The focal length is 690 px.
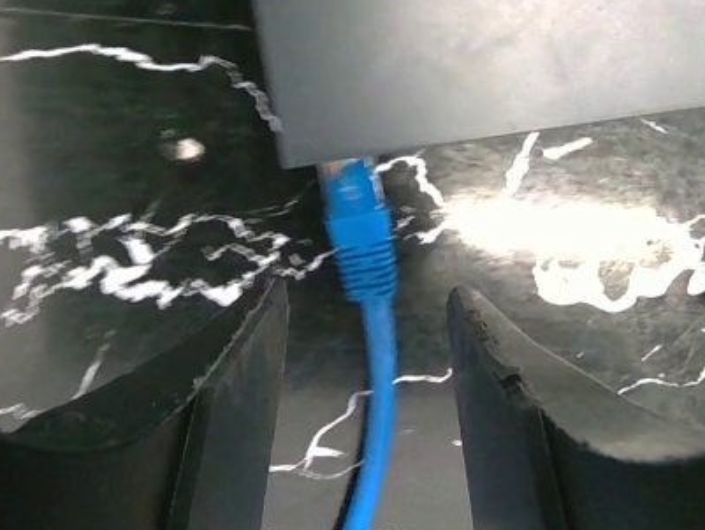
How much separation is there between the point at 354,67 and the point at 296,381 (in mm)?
87

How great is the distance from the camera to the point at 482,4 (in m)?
0.125

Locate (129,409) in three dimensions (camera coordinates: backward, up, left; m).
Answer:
(-0.082, -0.017, 0.026)

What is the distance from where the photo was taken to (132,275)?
16.9cm

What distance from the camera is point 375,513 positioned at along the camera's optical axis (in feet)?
0.651

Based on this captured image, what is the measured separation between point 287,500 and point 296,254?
0.073m

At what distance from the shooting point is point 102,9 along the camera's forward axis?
0.146 meters

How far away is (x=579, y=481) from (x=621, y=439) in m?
0.010

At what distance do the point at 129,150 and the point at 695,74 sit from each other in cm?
12.3

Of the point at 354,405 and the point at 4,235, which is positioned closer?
the point at 4,235

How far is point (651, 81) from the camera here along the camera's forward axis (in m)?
0.132

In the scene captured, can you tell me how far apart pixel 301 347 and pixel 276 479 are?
4.1 cm

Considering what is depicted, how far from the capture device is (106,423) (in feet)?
0.248

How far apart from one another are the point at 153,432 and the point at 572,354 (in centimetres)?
13.7

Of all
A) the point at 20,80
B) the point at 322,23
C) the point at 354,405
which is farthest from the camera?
the point at 354,405

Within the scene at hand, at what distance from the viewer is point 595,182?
165 millimetres

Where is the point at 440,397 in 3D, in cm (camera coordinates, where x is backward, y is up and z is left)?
(-18.5, -3.5, -2.4)

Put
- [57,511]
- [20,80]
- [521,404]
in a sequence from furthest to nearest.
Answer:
1. [20,80]
2. [521,404]
3. [57,511]

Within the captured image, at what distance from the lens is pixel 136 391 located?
0.290ft

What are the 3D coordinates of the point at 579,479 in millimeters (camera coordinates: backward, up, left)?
(-64, -20, -21)

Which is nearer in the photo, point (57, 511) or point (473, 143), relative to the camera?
point (57, 511)

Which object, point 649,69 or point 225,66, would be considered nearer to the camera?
point 649,69

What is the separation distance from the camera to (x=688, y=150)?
0.163m
